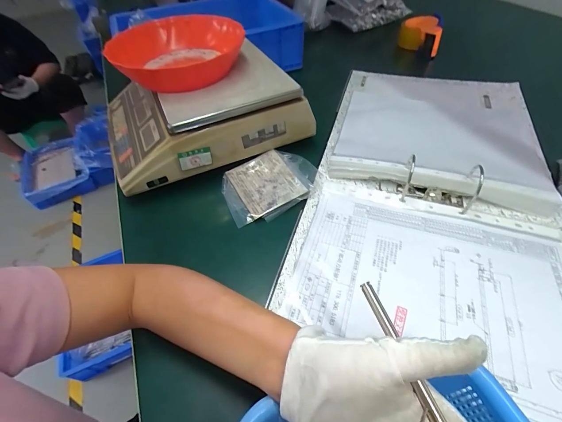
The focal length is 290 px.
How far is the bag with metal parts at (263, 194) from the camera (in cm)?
45.2
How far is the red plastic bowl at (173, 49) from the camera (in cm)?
46.0
